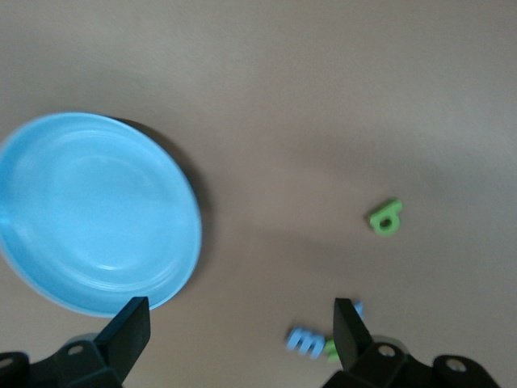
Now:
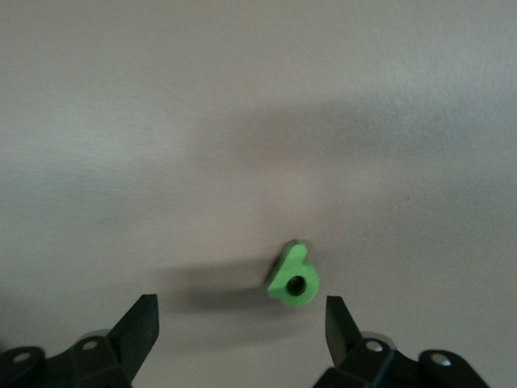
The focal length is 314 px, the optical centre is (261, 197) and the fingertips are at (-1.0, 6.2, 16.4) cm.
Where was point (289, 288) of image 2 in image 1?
[380, 225]
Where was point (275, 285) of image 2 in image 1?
[373, 221]
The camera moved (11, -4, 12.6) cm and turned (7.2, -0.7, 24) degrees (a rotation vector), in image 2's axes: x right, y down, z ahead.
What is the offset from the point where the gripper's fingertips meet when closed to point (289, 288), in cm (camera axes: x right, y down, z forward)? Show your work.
Match in image 1: (380, 225)
Lens distortion: small
Corrected for the turn = (380, 225) rotated by (-7.2, 0.7, -24) degrees = (395, 212)
Shift in x = 395 - 289 = 106 px
Pixels from centre = 395 - 261 = 134 px
Depth = (focal length * move right - pixels from centre * move ahead) / shift = (314 * 11 - 134 * 12.6) / 106 = (3454 - 1688.4) / 106 = 1765.6 / 106 = 16.7 cm
Right of the camera = (x - centre x) * depth / focal length = (289 - 261) * 16.7 / 314 = 1.5 cm
Down from the camera = (y - centre y) * depth / focal length = (288 - 197) * 16.7 / 314 = 4.8 cm
From the fingertips = (right, down, depth) - fingertips = (1.5, 4.8, 16.7) - (-1.0, 6.2, 16.4) = (2.5, -1.4, 0.3) cm
If I closed now, would that point be between the fingertips? maybe
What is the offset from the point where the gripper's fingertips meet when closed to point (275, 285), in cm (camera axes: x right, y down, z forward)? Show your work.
Match in image 1: (373, 221)
Lens distortion: small
Corrected for the turn = (373, 221) rotated by (-7.2, 0.7, -24) degrees = (386, 211)
Shift in x = 386 - 275 = 111 px
Pixels from centre = 386 - 261 = 125 px
Depth = (focal length * move right - pixels from centre * move ahead) / shift = (314 * 11 - 125 * 12.6) / 111 = (3454 - 1575) / 111 = 1879 / 111 = 16.9 cm
Right of the camera = (x - centre x) * depth / focal length = (275 - 261) * 16.9 / 314 = 0.8 cm
Down from the camera = (y - centre y) * depth / focal length = (285 - 197) * 16.9 / 314 = 4.7 cm
From the fingertips = (right, down, depth) - fingertips = (0.8, 4.7, 16.9) - (-1.0, 6.2, 16.4) = (1.8, -1.5, 0.5) cm
If I closed now, would that point be between the fingertips? maybe
